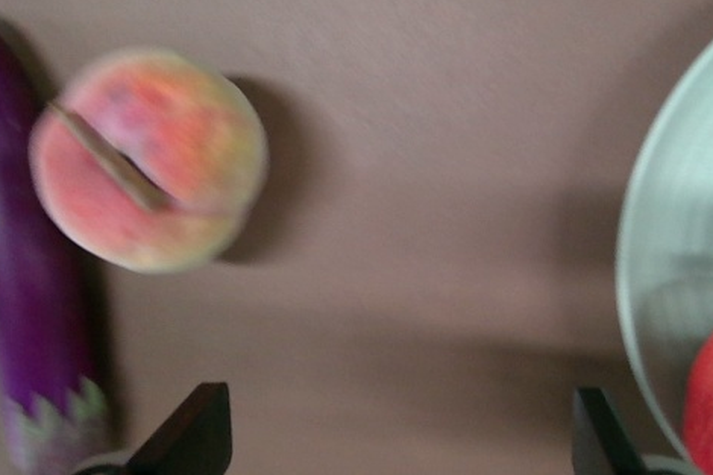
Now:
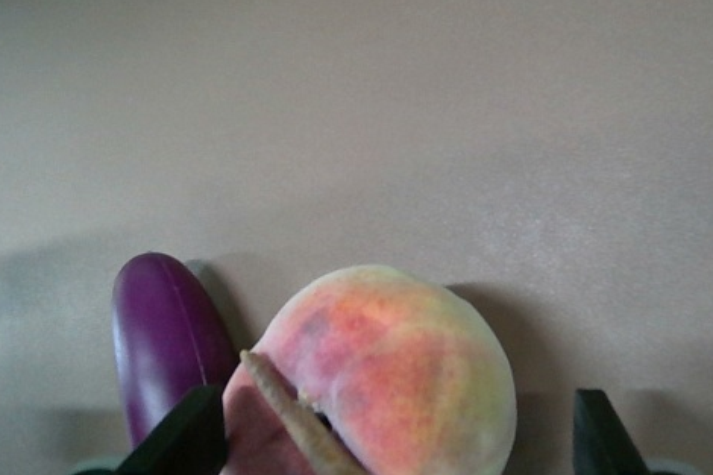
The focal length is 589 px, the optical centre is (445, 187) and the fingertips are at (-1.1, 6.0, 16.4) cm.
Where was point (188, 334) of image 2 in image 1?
out of view
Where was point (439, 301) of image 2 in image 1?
[215, 85]
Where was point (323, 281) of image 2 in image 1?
[123, 61]
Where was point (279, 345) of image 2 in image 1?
[88, 105]
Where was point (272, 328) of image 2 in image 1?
[79, 90]
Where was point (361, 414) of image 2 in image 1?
[157, 156]
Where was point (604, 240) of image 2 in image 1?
[342, 50]
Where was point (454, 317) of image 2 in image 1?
[225, 97]
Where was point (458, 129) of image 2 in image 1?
out of view
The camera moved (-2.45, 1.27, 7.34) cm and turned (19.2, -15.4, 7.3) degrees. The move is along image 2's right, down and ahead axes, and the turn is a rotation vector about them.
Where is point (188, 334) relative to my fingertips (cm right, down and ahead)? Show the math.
Match in image 1: out of view, so can't triangulate
Estimated depth ≈ 20.7 cm
Right of the camera = (x - centre x) · depth / focal length = (188 - 445) · 20.7 / 589 = -9.0 cm
Down from the camera = (y - centre y) · depth / focal length = (334 - 187) · 20.7 / 589 = 5.2 cm
Offset = (right, down, depth) - fingertips = (-9.0, 5.2, 20.7) - (-1.1, 6.0, 16.4) = (-7.9, -0.8, 4.3) cm
Between the fingers? no
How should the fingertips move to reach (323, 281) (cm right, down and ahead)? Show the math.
Match in image 1: (123, 61)
Lens distortion: too large to triangulate
Estimated depth ≈ 15.9 cm
Right of the camera = (x - centre x) · depth / focal length = (323 - 445) · 15.9 / 589 = -3.3 cm
Down from the camera = (y - centre y) · depth / focal length = (281 - 187) · 15.9 / 589 = 2.5 cm
Offset = (right, down, depth) - fingertips = (-3.3, 2.5, 15.9) - (-1.1, 6.0, 16.4) = (-2.2, -3.5, -0.5) cm
Between the fingers? no
